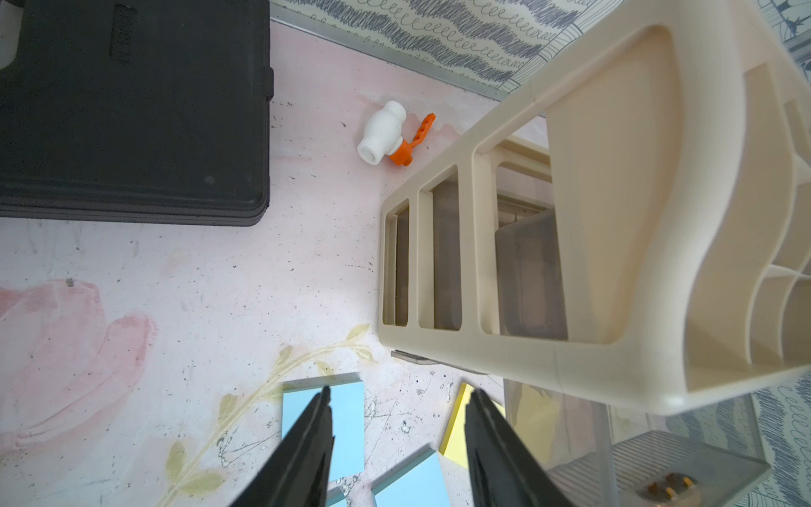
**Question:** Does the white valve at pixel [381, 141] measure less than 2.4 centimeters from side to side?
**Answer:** No

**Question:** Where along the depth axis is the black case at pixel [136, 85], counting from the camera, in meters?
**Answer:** 0.201 meters

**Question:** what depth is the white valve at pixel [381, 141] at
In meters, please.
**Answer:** 0.329 meters

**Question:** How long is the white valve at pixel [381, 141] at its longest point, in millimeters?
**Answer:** 76 millimeters

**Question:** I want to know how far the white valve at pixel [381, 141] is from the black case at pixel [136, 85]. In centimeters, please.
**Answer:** 20.9 centimeters

